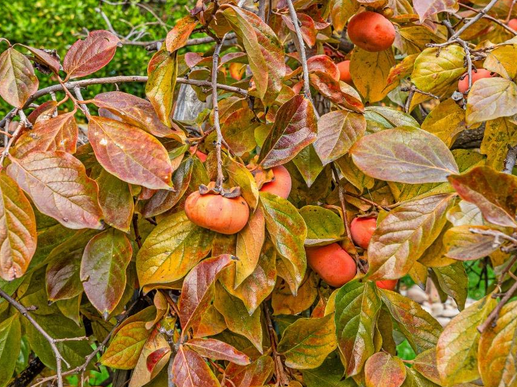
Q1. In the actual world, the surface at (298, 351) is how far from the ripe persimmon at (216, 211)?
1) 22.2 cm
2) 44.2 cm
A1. 1

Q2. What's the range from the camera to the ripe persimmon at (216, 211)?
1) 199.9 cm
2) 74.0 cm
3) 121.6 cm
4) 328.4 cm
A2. 2

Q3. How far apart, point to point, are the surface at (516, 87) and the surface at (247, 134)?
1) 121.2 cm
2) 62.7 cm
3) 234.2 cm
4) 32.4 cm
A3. 4

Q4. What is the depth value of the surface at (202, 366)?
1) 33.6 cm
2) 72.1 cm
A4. 2

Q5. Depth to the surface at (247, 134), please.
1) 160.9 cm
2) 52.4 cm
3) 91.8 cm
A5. 3

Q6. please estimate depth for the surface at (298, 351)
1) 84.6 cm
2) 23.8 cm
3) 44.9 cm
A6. 1

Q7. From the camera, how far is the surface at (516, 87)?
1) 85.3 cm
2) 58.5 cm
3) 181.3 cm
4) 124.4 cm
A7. 1

